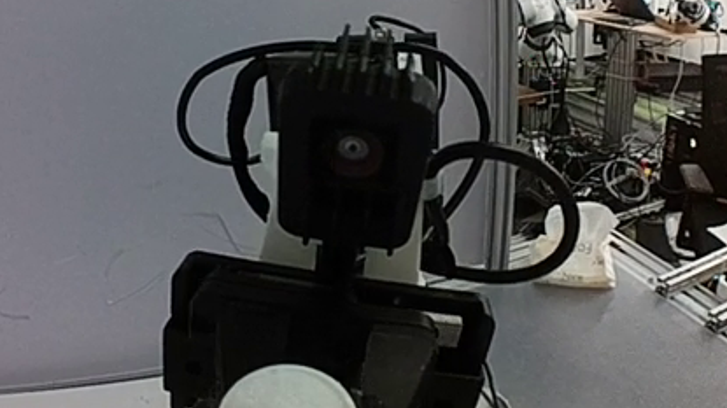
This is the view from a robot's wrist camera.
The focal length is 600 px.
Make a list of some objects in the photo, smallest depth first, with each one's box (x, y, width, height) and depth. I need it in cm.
- white plastic bag: [533, 203, 84, 86], 86.5 cm
- wooden desk: [576, 9, 151, 135], 281.7 cm

